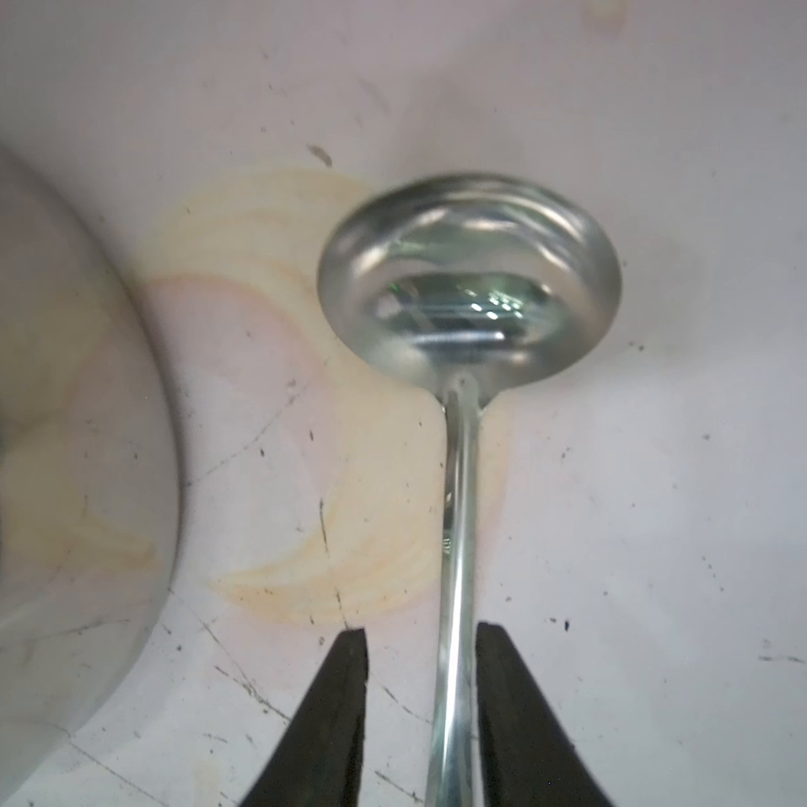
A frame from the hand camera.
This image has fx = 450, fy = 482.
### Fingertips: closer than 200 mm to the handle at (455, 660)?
Yes.

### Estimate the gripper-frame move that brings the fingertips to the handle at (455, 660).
Right by 13 mm; down by 61 mm; forward by 41 mm.

